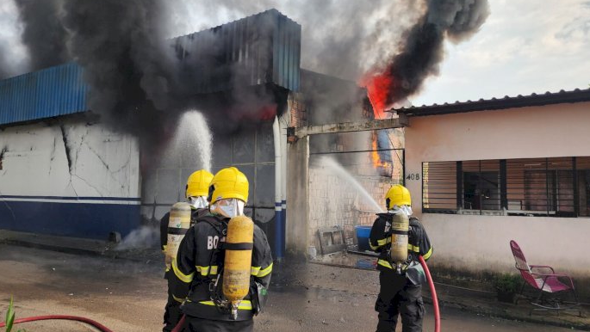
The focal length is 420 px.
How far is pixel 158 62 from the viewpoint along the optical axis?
11.1 meters

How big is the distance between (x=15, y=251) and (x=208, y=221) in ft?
38.6

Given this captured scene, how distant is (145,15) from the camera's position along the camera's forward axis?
1173cm

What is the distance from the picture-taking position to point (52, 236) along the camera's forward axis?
14058mm

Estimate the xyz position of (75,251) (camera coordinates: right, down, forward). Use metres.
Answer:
(-6.08, 2.38, 11.68)

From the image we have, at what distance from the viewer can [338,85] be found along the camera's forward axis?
12170 mm

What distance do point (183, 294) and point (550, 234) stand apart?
6.40 m

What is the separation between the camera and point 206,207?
409 centimetres

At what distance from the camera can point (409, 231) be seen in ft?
14.1

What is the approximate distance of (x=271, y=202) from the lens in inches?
400

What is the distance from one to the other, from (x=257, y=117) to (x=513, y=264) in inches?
255

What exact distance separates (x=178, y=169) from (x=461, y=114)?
7.81m

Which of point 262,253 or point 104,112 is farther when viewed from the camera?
point 104,112

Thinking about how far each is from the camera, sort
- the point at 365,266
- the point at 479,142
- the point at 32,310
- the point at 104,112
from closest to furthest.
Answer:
the point at 32,310
the point at 479,142
the point at 365,266
the point at 104,112

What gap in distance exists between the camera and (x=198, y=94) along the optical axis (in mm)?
10886

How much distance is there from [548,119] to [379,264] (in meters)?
4.68

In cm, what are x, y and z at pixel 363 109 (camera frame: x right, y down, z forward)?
(213, -174, 1285)

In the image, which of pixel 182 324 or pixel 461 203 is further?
pixel 461 203

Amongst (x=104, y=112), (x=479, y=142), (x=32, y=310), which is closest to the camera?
(x=32, y=310)

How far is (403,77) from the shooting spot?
1370 cm

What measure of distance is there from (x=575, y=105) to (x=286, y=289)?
5768 mm

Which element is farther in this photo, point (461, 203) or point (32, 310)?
point (461, 203)

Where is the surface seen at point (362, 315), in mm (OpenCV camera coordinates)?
(943, 2097, 5811)
